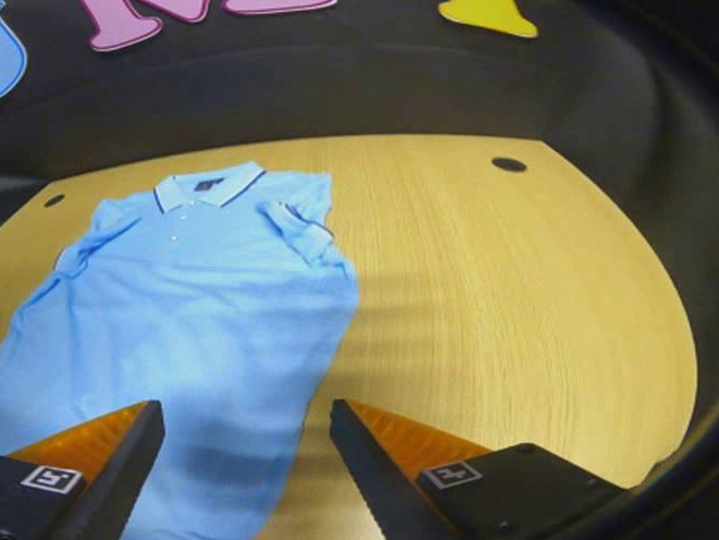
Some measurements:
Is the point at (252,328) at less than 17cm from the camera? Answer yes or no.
No

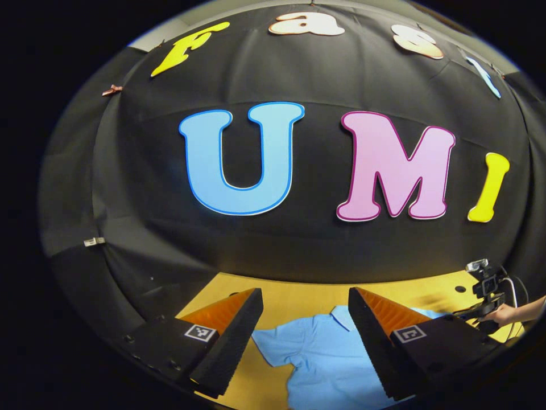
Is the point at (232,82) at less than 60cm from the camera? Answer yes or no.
Yes

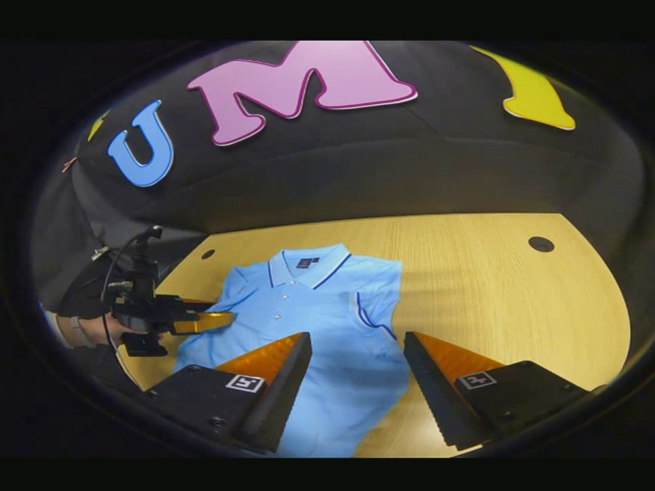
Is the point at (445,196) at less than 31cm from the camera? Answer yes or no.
No

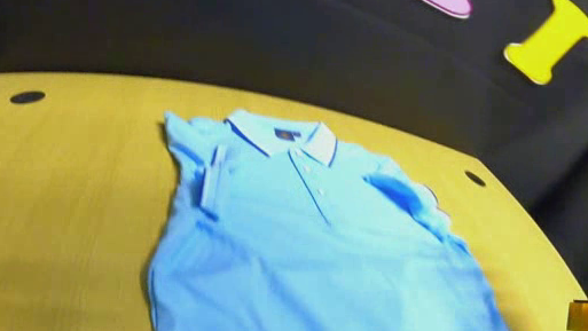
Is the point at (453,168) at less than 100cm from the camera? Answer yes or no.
Yes

